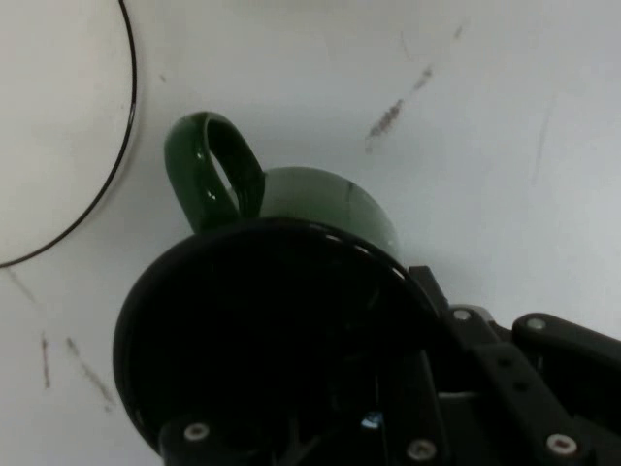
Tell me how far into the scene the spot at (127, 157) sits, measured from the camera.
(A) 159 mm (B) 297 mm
B
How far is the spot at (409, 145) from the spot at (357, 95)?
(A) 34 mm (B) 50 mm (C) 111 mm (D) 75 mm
A
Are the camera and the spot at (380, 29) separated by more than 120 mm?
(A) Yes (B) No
A
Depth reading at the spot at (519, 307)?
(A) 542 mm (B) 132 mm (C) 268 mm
C
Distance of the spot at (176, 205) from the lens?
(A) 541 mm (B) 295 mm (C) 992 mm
B
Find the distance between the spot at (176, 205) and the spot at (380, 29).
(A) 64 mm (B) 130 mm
B
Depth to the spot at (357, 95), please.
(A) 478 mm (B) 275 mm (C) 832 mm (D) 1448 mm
B
